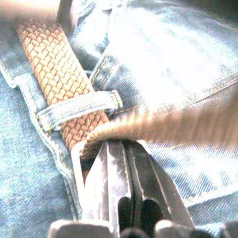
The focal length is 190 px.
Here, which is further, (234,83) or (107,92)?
(234,83)

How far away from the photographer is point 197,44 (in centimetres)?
16.7

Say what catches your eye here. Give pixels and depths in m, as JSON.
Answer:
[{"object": "silver buckle", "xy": [76, 155], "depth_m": 0.097}, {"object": "belt", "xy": [56, 64], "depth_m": 0.120}]

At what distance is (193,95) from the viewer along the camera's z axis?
0.13 meters

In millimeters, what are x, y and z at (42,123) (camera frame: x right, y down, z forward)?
(-43, 3, 107)

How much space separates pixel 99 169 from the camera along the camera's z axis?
2.81 inches

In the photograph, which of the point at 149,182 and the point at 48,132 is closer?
the point at 149,182

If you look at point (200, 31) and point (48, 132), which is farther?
point (200, 31)

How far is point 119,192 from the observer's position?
6.1 cm

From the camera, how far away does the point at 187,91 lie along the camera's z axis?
0.439ft

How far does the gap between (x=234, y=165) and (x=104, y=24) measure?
136 millimetres

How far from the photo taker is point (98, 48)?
0.14 metres

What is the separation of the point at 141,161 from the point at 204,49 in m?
0.13

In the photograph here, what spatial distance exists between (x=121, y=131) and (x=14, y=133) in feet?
0.21

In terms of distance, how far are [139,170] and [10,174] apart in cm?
6.8

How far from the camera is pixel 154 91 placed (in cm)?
12.8

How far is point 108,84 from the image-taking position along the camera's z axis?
0.13 meters

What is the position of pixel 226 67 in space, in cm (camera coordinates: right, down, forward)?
(8.5, -4.1, 15.7)
